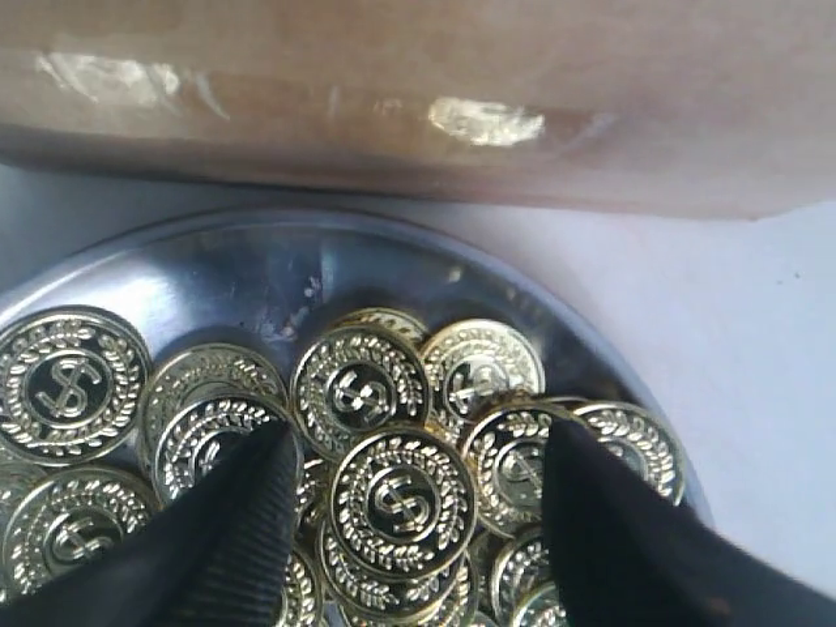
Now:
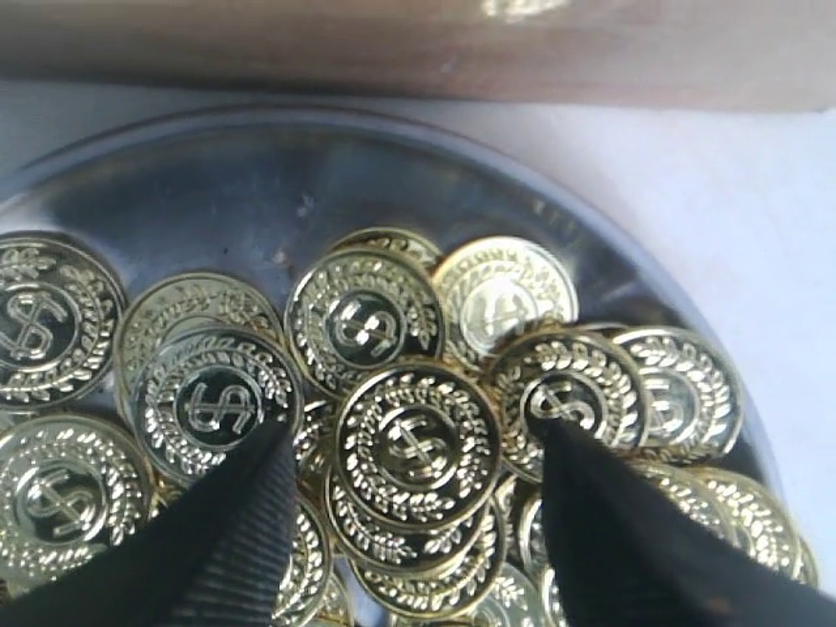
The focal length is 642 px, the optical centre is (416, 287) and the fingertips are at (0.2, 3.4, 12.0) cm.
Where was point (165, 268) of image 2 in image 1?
[189, 339]
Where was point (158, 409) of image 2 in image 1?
[175, 464]
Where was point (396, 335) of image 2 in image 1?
[387, 402]
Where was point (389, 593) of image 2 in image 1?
out of view
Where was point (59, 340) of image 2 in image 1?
[93, 400]
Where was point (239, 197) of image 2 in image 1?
[255, 280]
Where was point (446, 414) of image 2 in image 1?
[429, 474]
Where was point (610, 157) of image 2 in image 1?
[574, 253]
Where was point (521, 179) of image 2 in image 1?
[498, 271]
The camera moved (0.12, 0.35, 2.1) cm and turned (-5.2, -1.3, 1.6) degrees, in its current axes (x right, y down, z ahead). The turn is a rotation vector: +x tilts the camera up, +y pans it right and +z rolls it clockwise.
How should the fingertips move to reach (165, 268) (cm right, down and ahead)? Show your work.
Match in image 1: (189, 339)
Lens distortion: small
Corrected for the turn = (189, 339) rotated by (5.2, 1.3, -1.6) degrees = (207, 286)
Disparity in x = 207 - 165 = 42 px
Pixels from centre = 207 - 416 = -209 px
Depth = (focal length * move right - pixels from centre * move ahead) / disparity = (642 * 0.12 - (-209) * 2.1) / 42 = (77.04 - (-438.9)) / 42 = 515.94 / 42 = 12.3 cm
Right of the camera = (x - centre x) * depth / focal length = (165 - 416) * 12.3 / 642 = -4.8 cm
Down from the camera = (y - centre y) * depth / focal length = (268 - 287) * 12.3 / 642 = -0.4 cm
Offset = (right, down, depth) - fingertips = (-4.8, -0.4, 12.3) - (0.2, 3.4, 12.0) = (-5.0, -3.8, 0.3) cm
Is that point where the fingertips would close? no
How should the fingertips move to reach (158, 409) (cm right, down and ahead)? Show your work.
Match in image 1: (175, 464)
Lens distortion: small
Corrected for the turn = (175, 464) rotated by (5.2, 1.3, -1.6) degrees = (200, 408)
Disparity in x = 200 - 158 = 42 px
Pixels from centre = 200 - 416 = -216 px
Depth = (focal length * move right - pixels from centre * move ahead) / disparity = (642 * 0.12 - (-216) * 2.1) / 42 = (77.04 - (-453.6)) / 42 = 530.64 / 42 = 12.6 cm
Right of the camera = (x - centre x) * depth / focal length = (158 - 416) * 12.6 / 642 = -5.1 cm
Down from the camera = (y - centre y) * depth / focal length = (409 - 287) * 12.6 / 642 = 2.4 cm
Offset = (right, down, depth) - fingertips = (-5.1, 2.4, 12.6) - (0.2, 3.4, 12.0) = (-5.3, -1.0, 0.6) cm
Is that point where the fingertips would close? no
